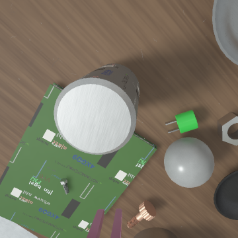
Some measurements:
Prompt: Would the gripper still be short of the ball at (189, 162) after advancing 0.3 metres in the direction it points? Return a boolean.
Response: false

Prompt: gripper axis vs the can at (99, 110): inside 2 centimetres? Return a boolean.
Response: false

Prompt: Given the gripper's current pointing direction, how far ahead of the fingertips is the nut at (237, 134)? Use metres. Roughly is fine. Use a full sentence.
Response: The gripper's remaining advance to be level with the nut at (237, 134) is 0.18 metres.

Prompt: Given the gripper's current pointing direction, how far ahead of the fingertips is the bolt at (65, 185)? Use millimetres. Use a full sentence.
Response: In the pointing direction, the distance still to close between the jaws and the bolt at (65, 185) is 171 millimetres.

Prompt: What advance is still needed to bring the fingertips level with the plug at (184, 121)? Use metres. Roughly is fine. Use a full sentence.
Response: In the pointing direction, the distance still to close between the jaws and the plug at (184, 121) is 0.16 metres.

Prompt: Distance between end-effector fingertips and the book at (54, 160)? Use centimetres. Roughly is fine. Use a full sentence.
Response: The gap from the gripper tips to the book at (54, 160) is around 22 centimetres.

